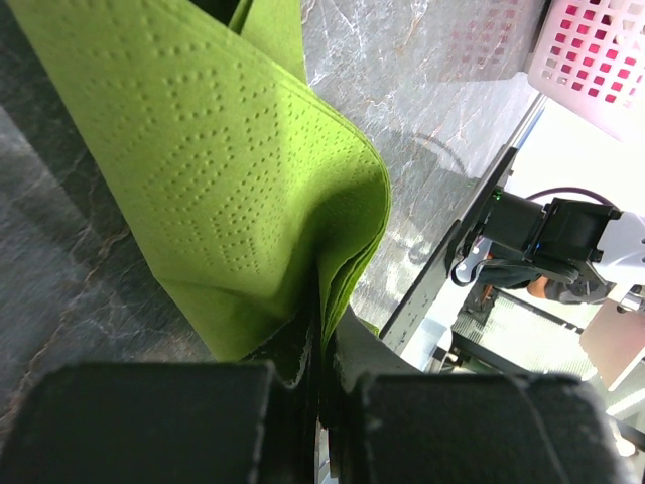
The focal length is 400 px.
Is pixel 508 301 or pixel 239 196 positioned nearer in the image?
pixel 239 196

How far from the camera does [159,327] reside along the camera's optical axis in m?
0.101

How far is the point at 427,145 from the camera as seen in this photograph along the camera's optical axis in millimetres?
223

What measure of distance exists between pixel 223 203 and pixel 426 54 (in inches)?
5.06

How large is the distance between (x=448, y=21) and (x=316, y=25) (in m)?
0.098

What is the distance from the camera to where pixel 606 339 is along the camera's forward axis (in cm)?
101.5

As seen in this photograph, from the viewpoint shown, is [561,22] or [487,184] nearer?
[561,22]

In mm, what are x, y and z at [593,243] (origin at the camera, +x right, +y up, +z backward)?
(271, 0, -400)

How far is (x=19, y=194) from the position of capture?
0.061 metres

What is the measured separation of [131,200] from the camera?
0.074m

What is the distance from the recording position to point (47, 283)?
2.79 inches

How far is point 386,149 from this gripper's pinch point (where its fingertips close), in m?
0.071

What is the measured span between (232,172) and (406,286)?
28.4cm

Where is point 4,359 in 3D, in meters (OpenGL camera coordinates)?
(-0.058, -0.021, -0.070)

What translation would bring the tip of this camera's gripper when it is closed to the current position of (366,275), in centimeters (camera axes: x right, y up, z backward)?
(2.4, 0.0, -8.1)

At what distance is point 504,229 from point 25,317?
1.536ft

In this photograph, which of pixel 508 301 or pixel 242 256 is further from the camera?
pixel 508 301

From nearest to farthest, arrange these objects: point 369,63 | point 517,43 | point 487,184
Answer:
1. point 369,63
2. point 517,43
3. point 487,184

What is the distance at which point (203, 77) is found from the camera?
6.2 cm

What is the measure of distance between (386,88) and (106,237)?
0.372 feet

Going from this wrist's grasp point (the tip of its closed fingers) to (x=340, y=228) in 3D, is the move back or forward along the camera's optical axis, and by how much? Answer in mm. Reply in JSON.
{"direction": "back", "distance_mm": 36}

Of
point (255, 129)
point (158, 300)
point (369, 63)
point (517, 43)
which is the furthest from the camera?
point (517, 43)

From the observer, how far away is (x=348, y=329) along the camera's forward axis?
0.098 meters

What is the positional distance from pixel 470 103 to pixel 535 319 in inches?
185.36

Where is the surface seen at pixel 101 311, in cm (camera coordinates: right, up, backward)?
(-4.8, -1.4, -8.3)

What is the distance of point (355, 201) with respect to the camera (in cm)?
10.8

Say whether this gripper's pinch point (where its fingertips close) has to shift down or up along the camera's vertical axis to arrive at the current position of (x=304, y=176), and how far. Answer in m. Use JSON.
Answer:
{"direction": "up", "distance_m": 0.034}
